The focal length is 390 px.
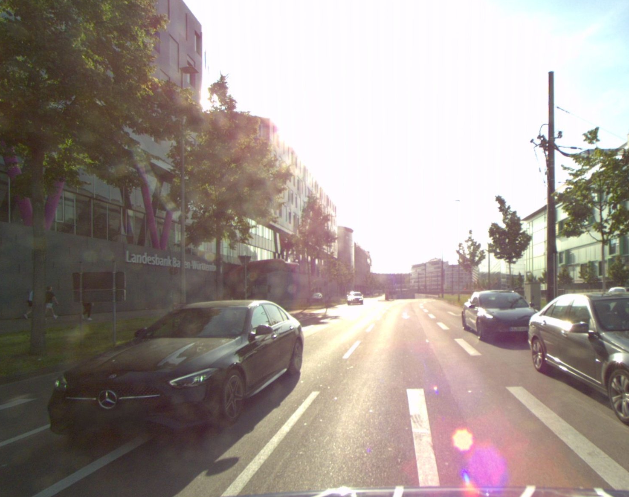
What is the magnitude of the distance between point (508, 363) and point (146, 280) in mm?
30992

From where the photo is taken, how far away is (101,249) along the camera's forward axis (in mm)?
29498

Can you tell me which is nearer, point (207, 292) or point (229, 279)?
point (207, 292)

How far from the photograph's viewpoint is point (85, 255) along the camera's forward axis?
28186mm

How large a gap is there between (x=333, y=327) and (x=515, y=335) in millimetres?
9697

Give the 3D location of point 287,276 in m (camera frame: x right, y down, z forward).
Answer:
(-3.74, 5.07, 68.83)

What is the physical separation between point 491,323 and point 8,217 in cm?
2659

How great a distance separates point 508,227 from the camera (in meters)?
19.7

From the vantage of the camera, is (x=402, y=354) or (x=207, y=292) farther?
(x=207, y=292)

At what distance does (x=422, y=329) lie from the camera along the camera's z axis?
14960 millimetres

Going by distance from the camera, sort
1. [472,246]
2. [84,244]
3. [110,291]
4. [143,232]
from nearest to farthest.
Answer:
[110,291] < [84,244] < [472,246] < [143,232]

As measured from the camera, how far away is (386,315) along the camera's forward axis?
24.1 metres

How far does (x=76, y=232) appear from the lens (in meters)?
30.0

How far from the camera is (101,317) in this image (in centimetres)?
2567

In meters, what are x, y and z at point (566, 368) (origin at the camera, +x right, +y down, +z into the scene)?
(3.56, 1.67, 4.70)

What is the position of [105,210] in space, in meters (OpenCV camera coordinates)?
(-14.24, -2.43, 32.38)

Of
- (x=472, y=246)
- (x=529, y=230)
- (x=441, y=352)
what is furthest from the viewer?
(x=472, y=246)

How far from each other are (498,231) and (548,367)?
1584 cm

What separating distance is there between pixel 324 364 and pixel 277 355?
100 inches

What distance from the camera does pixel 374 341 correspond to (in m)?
12.2

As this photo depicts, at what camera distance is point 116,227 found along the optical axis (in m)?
33.2

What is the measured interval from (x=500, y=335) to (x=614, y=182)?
5577 millimetres

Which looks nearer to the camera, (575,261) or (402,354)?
(402,354)
